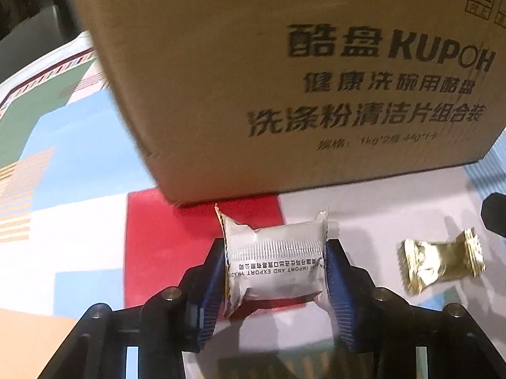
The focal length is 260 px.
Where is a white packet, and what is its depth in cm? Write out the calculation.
Pixel: (271, 262)
Endpoints: (225, 261), (325, 253)
Size in pixels = √((325 − 225)² + (261 − 253)²) = 100 px
True size ≈ 4.1 cm
Distance from the camera = focal length × true size / size in pixels = 260 × 4.1 / 100 = 10.7 cm
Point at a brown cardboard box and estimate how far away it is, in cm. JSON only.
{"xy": [278, 40], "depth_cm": 7.4}
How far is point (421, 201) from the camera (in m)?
0.147
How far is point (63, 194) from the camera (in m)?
0.151
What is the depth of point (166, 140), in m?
0.099
